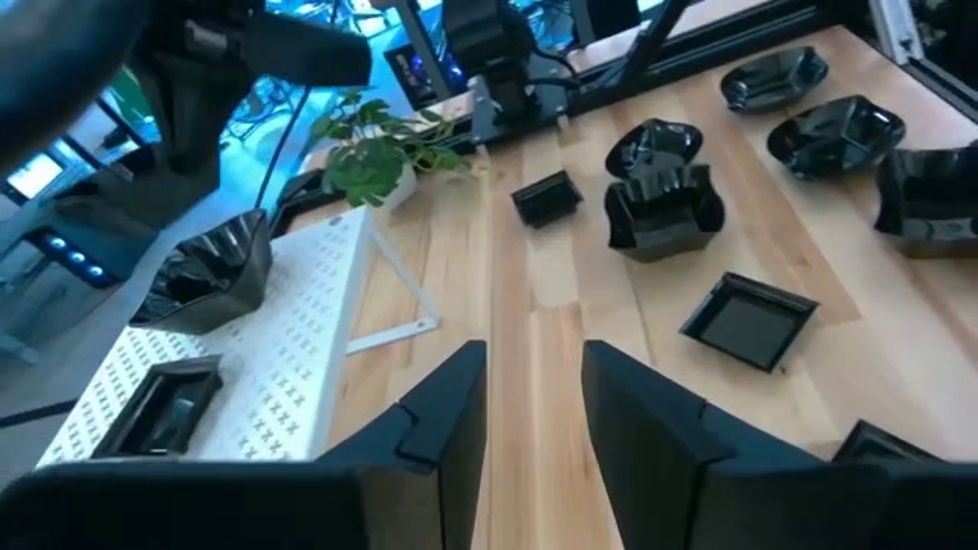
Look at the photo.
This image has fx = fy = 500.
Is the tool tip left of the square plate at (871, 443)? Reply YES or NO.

YES

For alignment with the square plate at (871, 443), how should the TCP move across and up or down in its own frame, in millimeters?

186 mm right and 111 mm down.

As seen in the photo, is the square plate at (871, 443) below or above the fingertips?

Below.

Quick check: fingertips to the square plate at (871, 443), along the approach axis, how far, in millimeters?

About 113 mm.

